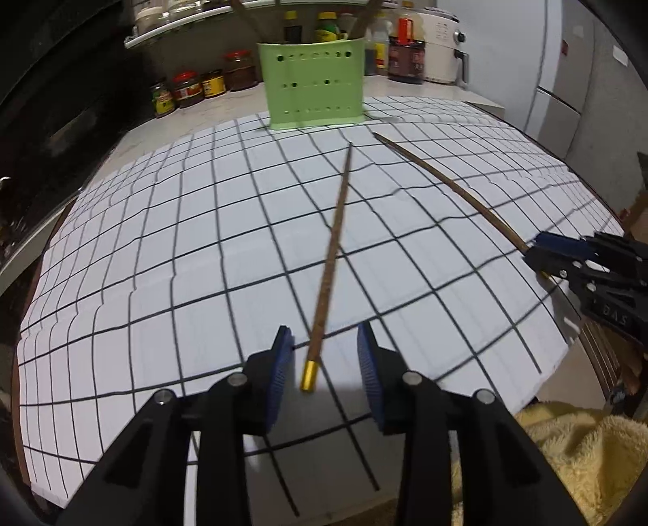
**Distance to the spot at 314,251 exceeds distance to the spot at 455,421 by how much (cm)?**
Around 10.3 centimeters

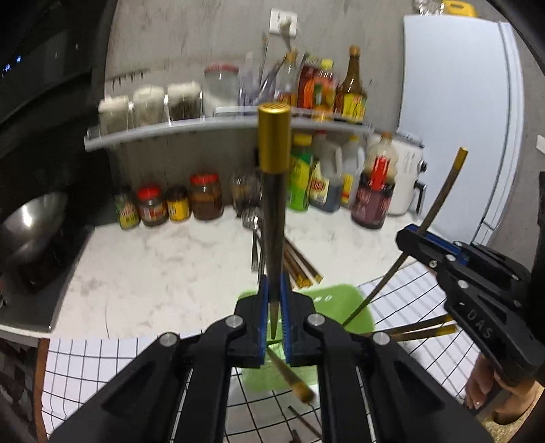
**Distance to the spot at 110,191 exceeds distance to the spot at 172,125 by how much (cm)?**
Around 11.7 centimeters

